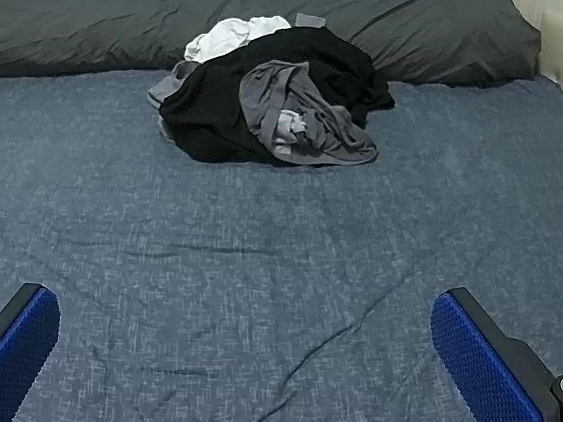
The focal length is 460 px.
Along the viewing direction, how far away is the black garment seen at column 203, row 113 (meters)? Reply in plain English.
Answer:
The camera is separated from the black garment seen at column 203, row 113 by 0.863 meters.
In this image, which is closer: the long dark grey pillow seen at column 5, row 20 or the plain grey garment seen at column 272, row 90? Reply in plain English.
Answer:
Of the long dark grey pillow seen at column 5, row 20 and the plain grey garment seen at column 272, row 90, nearest the camera position is the plain grey garment.
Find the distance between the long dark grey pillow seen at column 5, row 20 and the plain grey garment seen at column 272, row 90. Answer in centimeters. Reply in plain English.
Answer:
Taking depth into account, the long dark grey pillow seen at column 5, row 20 and the plain grey garment seen at column 272, row 90 are 71.6 centimeters apart.
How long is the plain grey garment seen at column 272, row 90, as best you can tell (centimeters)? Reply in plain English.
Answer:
From one end to the other, the plain grey garment seen at column 272, row 90 is roughly 24.9 centimeters.
